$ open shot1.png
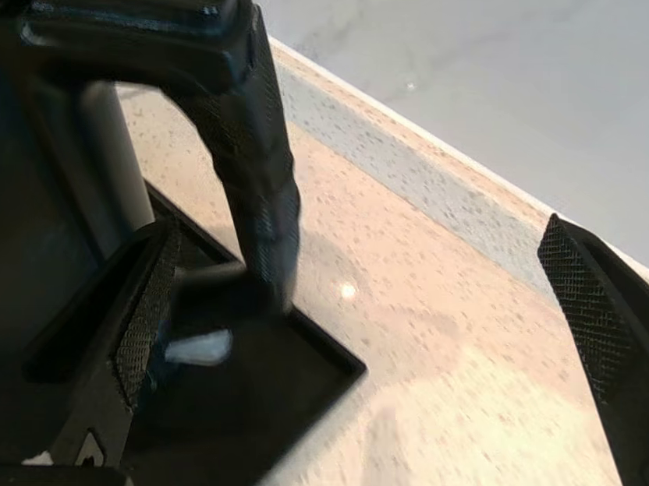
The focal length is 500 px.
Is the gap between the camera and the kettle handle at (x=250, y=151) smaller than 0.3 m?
yes
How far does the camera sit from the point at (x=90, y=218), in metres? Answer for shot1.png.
Depth: 0.150 m.
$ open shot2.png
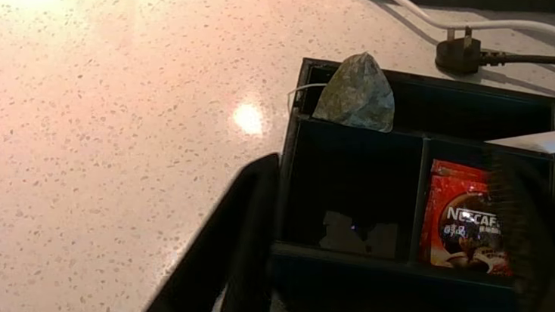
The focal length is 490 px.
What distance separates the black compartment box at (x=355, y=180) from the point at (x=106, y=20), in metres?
Roughly 0.284 m.
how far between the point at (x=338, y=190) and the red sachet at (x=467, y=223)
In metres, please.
Close to 0.089 m.
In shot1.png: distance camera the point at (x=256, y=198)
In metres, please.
Its depth is about 0.142 m.
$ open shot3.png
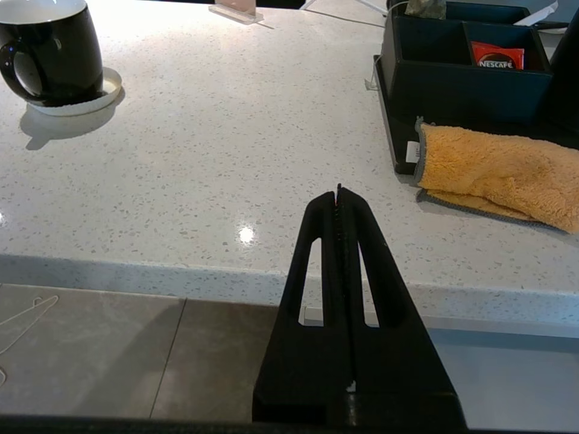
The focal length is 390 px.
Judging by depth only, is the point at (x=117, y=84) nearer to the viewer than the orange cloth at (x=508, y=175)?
no
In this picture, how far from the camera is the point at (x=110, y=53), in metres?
Looks like 0.520 m.
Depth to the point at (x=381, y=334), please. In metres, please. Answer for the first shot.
Close to 0.279 m.
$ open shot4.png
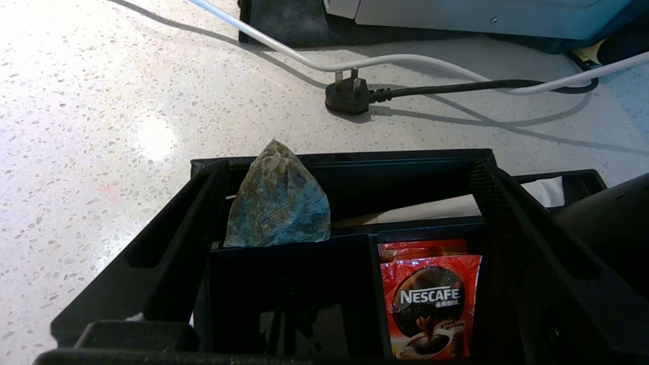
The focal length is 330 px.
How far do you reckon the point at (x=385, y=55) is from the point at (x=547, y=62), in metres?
It's about 0.212 m.
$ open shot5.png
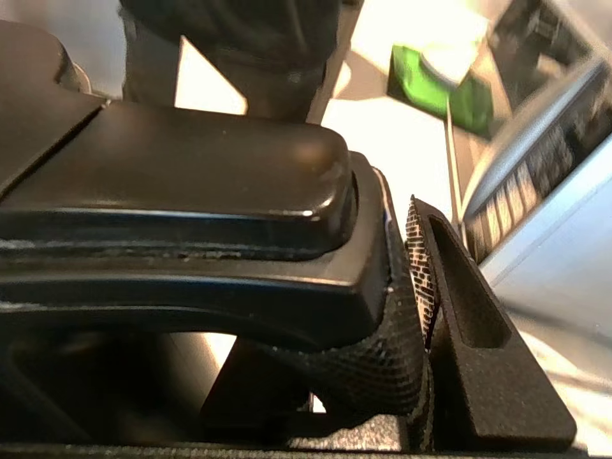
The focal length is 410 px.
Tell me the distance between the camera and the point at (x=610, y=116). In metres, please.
0.348 m, roughly.
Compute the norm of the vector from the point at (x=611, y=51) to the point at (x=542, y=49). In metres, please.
I get 0.139 m.
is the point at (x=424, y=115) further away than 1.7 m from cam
no
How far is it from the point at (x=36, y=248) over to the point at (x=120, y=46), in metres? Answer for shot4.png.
Straight line: 0.183 m.
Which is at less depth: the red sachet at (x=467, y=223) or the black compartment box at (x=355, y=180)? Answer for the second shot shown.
The red sachet, by the look of it.
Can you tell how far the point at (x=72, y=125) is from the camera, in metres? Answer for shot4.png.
The depth is 0.244 m.
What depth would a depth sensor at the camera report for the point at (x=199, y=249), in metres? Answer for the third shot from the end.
Roughly 0.286 m.
